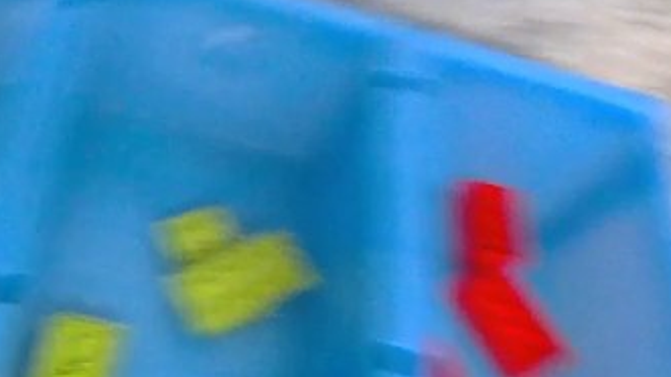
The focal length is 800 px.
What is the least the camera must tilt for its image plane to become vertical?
around 53°
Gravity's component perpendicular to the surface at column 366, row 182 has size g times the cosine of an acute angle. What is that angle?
around 90°
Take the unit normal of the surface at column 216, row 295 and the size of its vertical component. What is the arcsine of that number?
around 88°
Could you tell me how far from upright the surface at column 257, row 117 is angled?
around 2°
